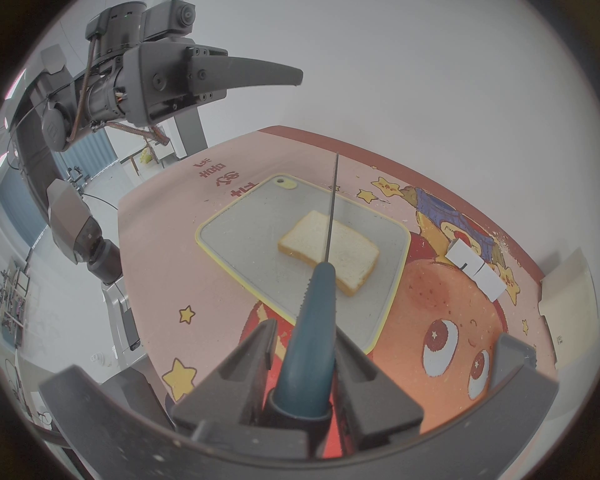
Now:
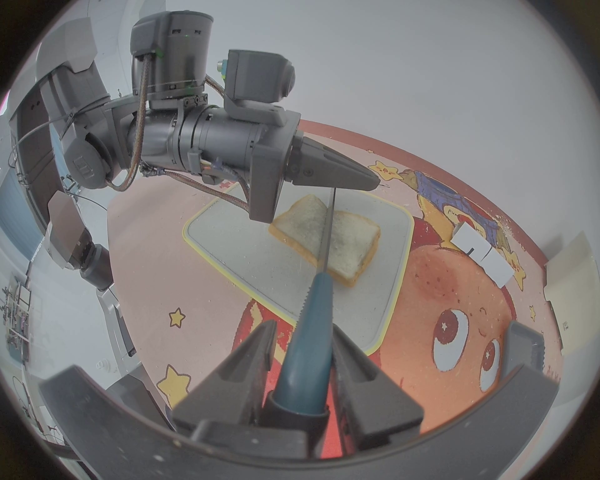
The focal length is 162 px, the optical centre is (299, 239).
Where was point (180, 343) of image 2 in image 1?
[189, 338]
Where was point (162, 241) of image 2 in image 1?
[174, 242]
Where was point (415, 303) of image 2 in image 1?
[407, 312]
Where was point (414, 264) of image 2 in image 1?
[408, 276]
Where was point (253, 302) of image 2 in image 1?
[260, 303]
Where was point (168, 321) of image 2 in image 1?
[178, 317]
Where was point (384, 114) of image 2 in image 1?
[389, 131]
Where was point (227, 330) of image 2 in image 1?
[235, 327]
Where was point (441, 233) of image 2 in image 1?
[436, 248]
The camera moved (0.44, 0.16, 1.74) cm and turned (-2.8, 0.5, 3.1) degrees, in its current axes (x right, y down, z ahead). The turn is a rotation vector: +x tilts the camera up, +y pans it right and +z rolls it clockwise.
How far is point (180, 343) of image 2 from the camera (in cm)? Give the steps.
Match in image 1: (189, 338)
Lens distortion: too large to triangulate
Depth by eye: about 11.5 cm
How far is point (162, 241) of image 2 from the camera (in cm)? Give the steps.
Match in image 1: (174, 242)
Lens distortion: too large to triangulate
Depth by eye: about 18.2 cm
